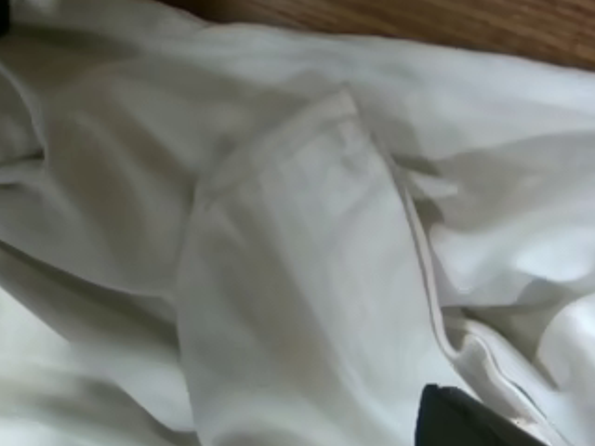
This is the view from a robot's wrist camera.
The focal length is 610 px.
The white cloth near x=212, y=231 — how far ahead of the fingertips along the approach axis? 3.1 in
